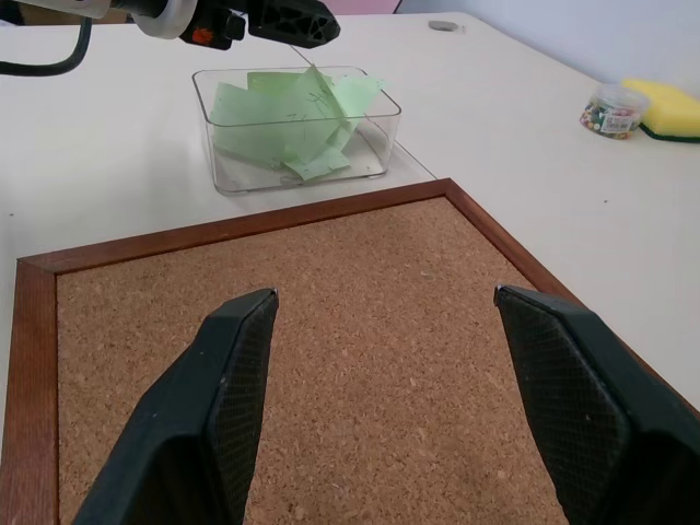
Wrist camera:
Please report the distance between the lens and the spot at pixel (369,346).
A) 22.2 centimeters B) 11.0 centimeters
A
What depth would a depth sensor at the camera report for the spot at pixel (371,238)?
A) 14.5 centimeters B) 57.0 centimeters C) 28.8 centimeters
C
What's the camera's distance to the spot at pixel (107,327)?
A) 21.4 centimeters B) 9.9 centimeters
A
Now find how far the spot at pixel (369,346) is from the spot at pixel (371,238).
A) 13.4 centimeters B) 8.8 centimeters
B
Distance of the spot at pixel (405,374) from the lens?
A) 5.7 centimeters B) 41.0 centimeters C) 21.3 centimeters D) 11.0 centimeters
C
Tell me if the spot at pixel (242,373) is farther away than the spot at pixel (489,335).
A) No B) Yes
A
What's the depth of the spot at pixel (468,187) in this frame?
A) 36.2 centimeters B) 69.5 centimeters
A
